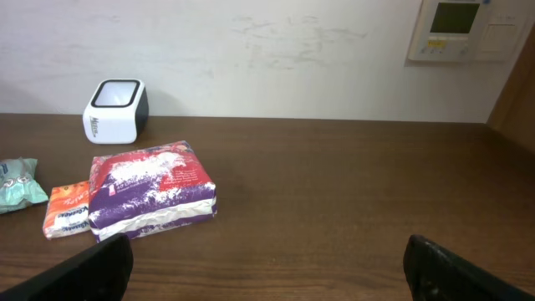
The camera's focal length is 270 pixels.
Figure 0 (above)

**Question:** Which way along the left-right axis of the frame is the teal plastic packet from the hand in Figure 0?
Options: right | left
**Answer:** left

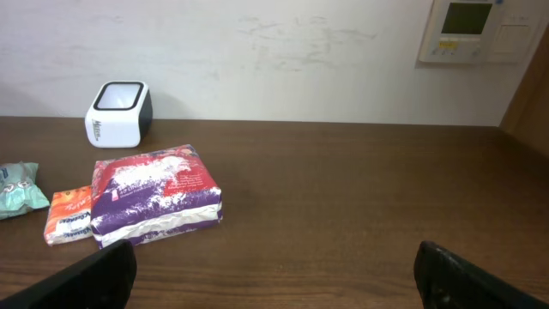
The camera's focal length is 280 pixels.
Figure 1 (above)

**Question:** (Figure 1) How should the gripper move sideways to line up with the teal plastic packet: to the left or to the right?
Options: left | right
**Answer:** left

